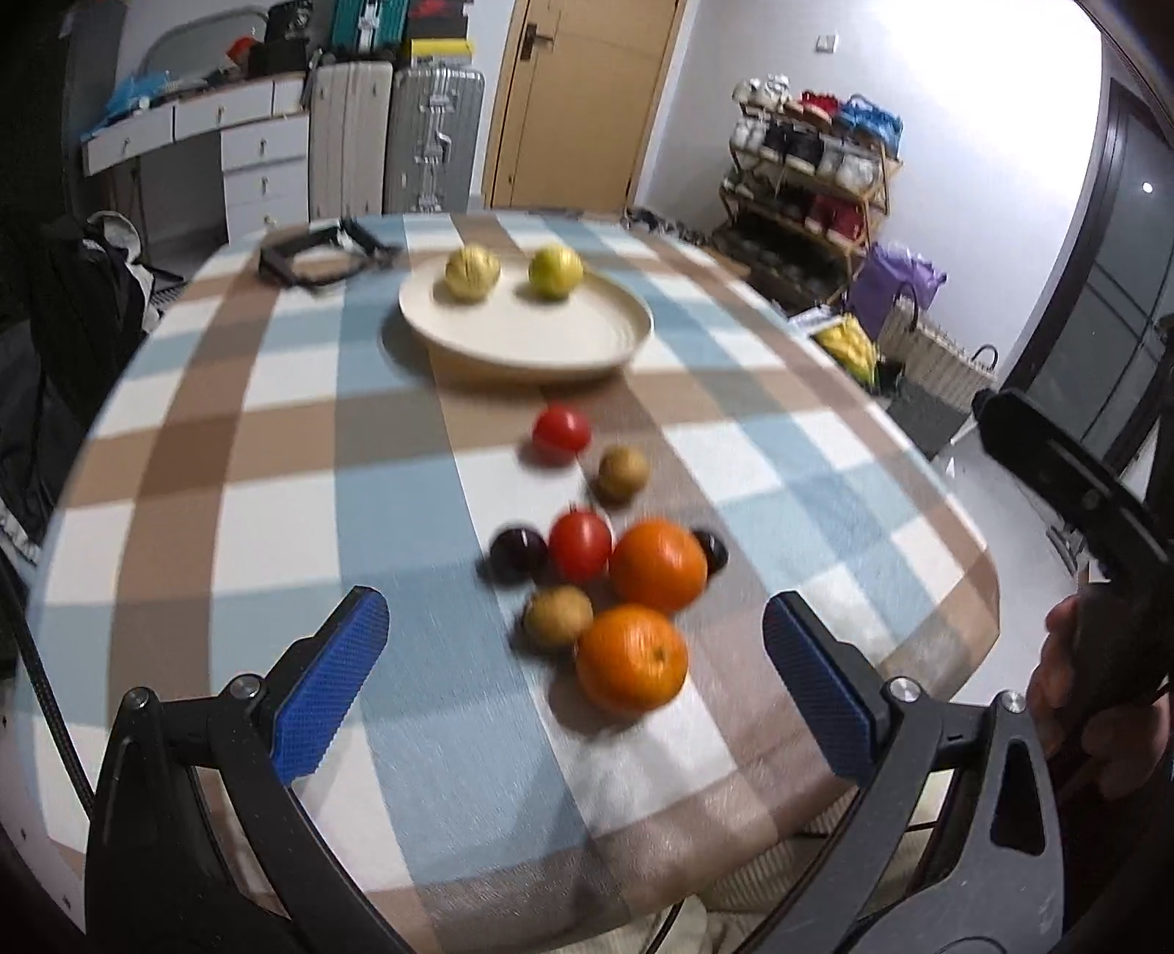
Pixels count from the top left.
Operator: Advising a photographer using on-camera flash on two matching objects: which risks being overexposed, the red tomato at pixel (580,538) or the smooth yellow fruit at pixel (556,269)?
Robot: the red tomato
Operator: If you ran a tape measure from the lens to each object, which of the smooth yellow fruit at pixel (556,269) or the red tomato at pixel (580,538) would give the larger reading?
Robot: the smooth yellow fruit
